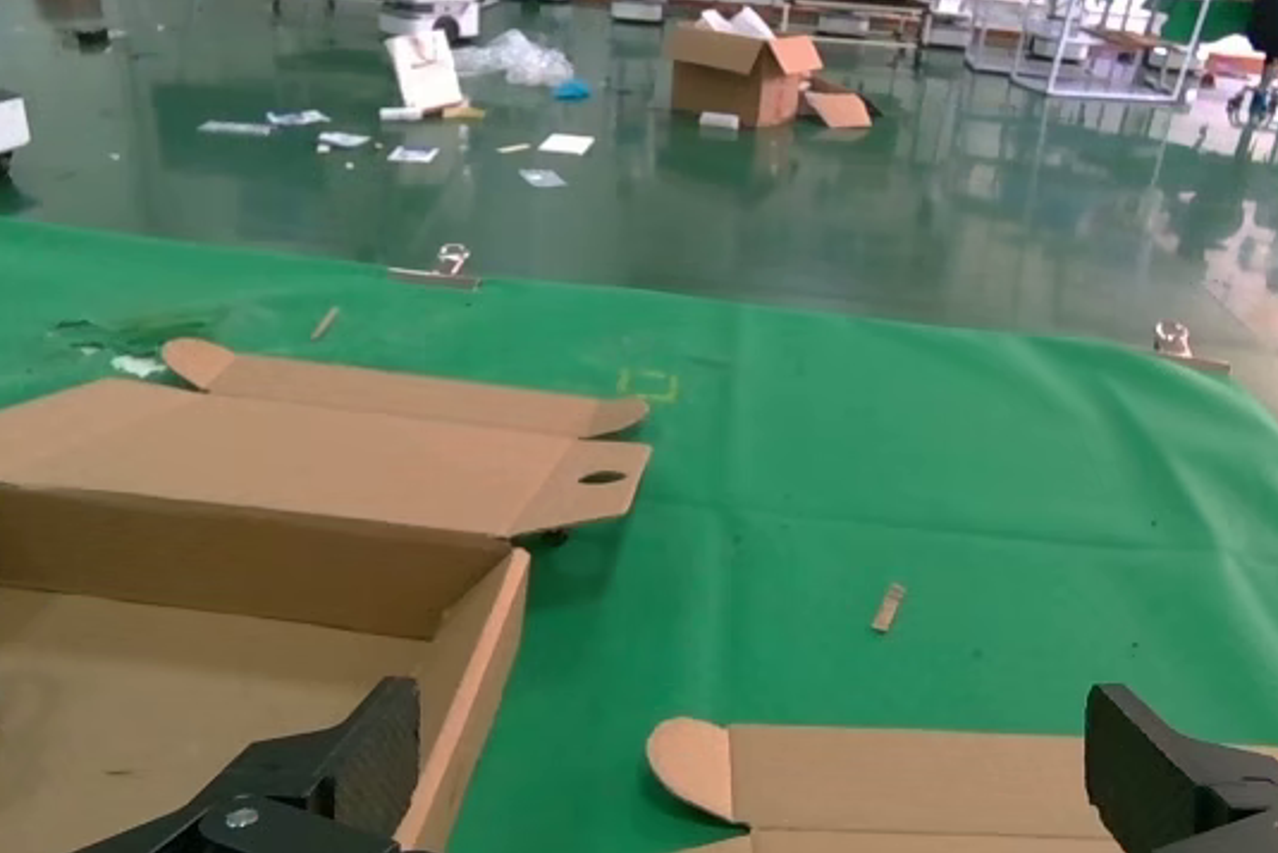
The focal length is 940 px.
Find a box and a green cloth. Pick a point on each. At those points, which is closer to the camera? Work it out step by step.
Box: pixel (732, 72), depth: about 408.2 cm
Green cloth: pixel (1088, 512), depth: about 52.6 cm
Depths: 52.6 < 408.2
Closer to the camera: green cloth
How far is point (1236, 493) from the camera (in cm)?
55.3
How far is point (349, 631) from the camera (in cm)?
40.2
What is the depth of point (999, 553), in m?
0.489
